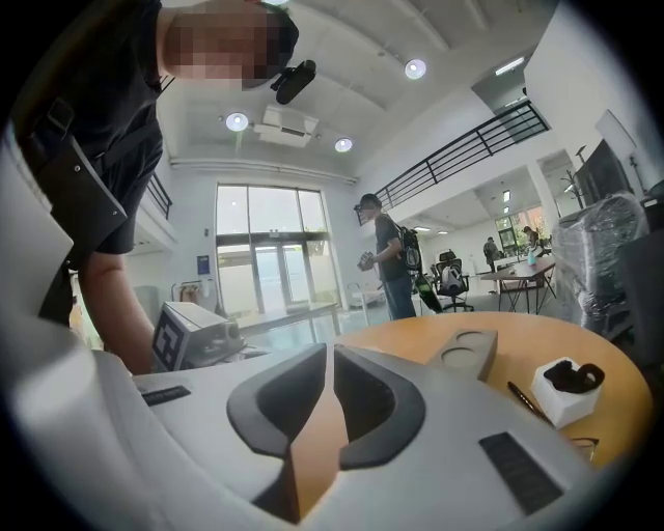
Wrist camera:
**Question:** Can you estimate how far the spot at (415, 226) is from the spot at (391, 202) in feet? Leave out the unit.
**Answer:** 5.7

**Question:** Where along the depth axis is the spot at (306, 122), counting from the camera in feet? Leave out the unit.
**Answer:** 14.2

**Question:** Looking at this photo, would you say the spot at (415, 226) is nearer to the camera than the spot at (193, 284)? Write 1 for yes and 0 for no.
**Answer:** 0

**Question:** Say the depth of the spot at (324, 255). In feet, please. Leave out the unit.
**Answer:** 22.9

